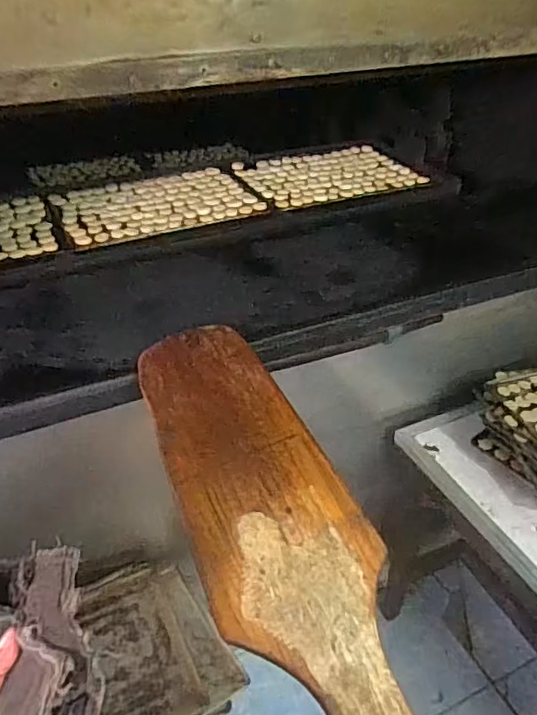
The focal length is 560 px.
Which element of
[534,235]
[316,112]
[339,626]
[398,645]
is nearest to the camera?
[339,626]

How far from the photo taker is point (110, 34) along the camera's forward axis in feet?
2.38

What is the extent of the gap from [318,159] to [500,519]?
1.04 m

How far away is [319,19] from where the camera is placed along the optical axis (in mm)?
839

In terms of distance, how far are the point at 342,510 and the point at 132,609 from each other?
2.554ft

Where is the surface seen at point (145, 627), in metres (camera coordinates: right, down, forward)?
(-0.255, 0.561, 1.164)

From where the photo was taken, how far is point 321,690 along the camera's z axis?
1.749 ft

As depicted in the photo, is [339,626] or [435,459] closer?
[339,626]

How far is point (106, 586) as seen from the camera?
126.6 centimetres

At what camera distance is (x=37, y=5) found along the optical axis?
672 mm

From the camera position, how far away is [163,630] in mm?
1150

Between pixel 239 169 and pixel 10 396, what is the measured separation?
1.02 m

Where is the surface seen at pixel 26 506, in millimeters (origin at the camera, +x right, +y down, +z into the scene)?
(-565, 348, 1307)

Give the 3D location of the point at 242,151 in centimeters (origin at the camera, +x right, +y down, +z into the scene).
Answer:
(-11.4, -92.4, 250.7)

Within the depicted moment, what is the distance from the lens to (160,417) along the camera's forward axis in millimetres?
672

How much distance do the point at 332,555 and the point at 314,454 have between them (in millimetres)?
117

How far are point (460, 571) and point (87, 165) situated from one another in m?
2.08

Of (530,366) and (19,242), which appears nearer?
(19,242)

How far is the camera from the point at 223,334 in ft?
2.47

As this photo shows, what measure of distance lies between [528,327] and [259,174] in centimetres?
78.0

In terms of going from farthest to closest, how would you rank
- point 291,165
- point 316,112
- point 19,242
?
point 316,112
point 291,165
point 19,242

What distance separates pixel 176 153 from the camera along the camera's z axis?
8.024 feet

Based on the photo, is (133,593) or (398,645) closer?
(133,593)
